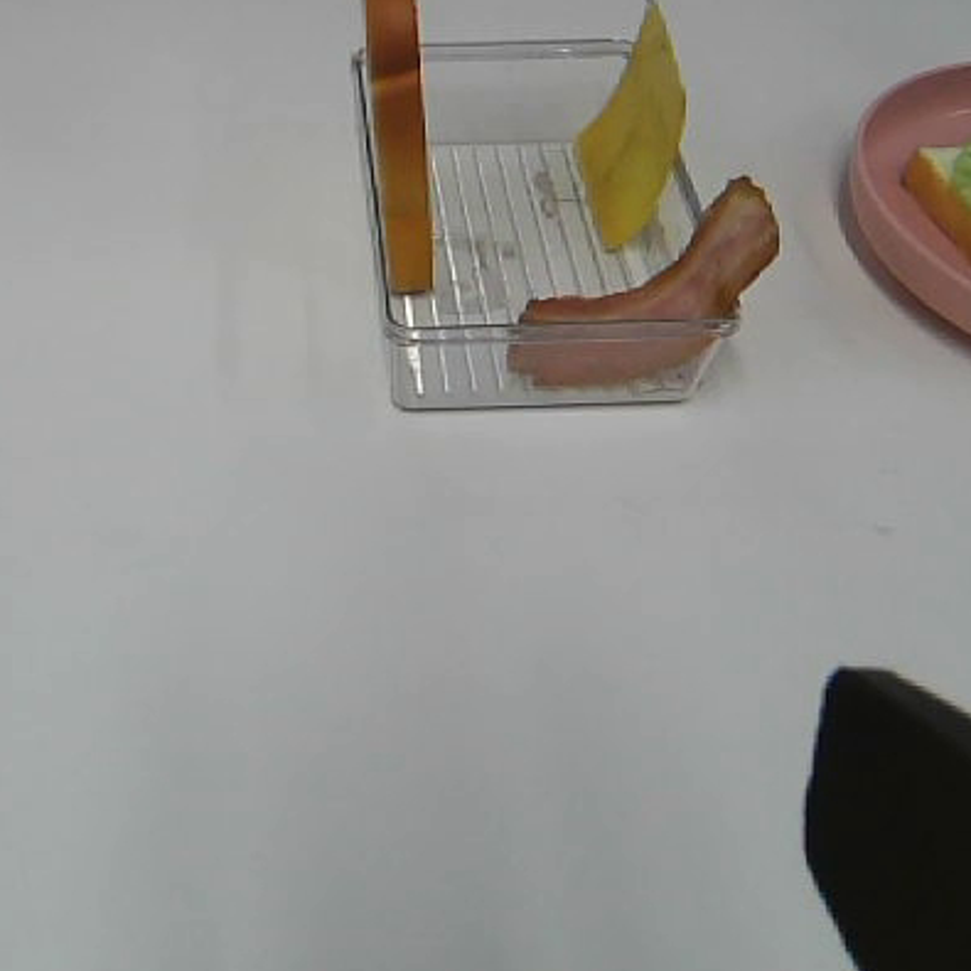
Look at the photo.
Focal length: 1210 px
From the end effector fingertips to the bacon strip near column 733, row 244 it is 14.9 in.
